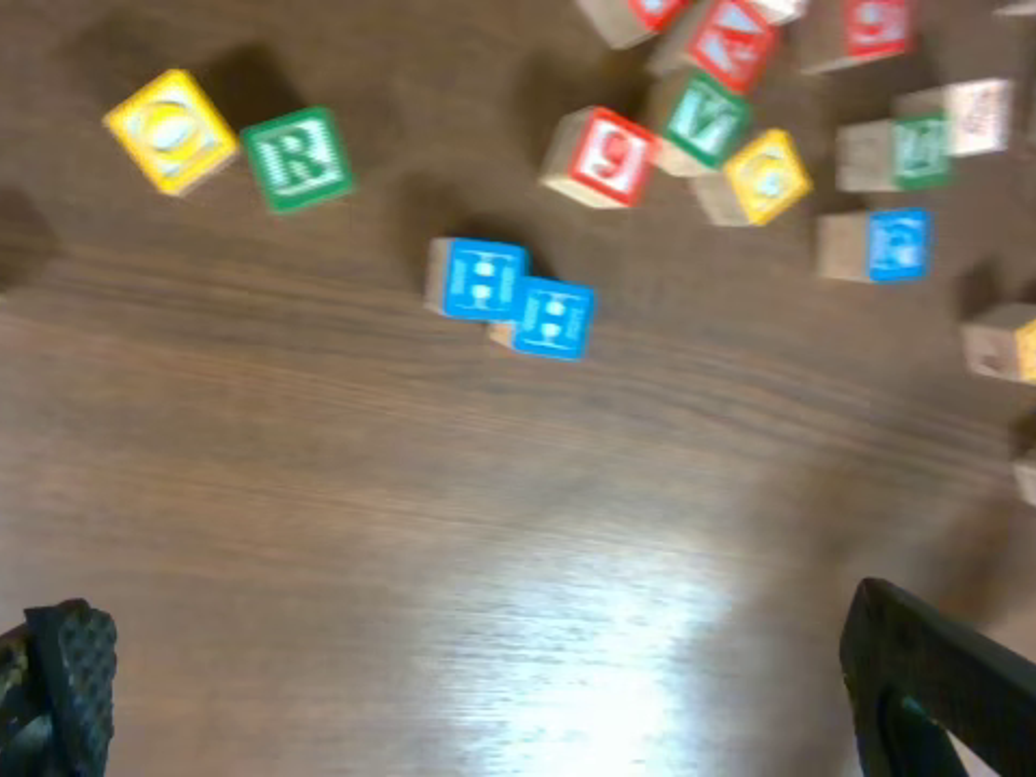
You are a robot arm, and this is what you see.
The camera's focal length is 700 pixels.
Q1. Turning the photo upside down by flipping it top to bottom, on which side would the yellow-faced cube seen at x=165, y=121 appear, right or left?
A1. left

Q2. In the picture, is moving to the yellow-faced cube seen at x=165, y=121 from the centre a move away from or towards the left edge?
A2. towards

